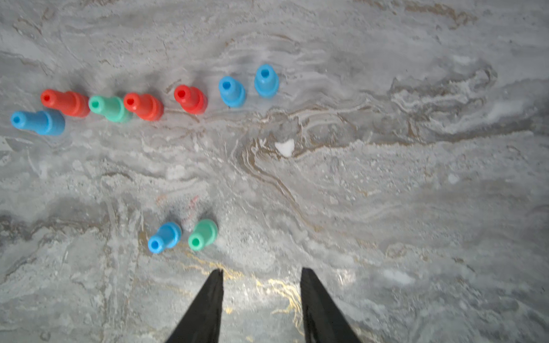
Between the spot at pixel [280, 321] and the green stamp at [202, 235], the nearer to the camera turns out to be the green stamp at [202, 235].
Along the camera's viewing axis, the blue stamp at [165, 237] is 21.7 cm out.
In this image, the depth of the spot at pixel [63, 56] is roughly 23.4 cm.
The distance between the lens and the spot at pixel [367, 285] is 24.3 cm.
As far as I can tell, the spot at pixel [385, 84] is 22.7 cm from the camera.
The distance separating the spot at pixel [462, 338] and the blue stamp at [165, 237] is roughly 33.2 cm.
The actual distance between the spot at pixel [235, 37] and the green stamp at [202, 235] is close to 20.1 cm.
The camera is separated from the spot at pixel [235, 37] by 22.8 cm.
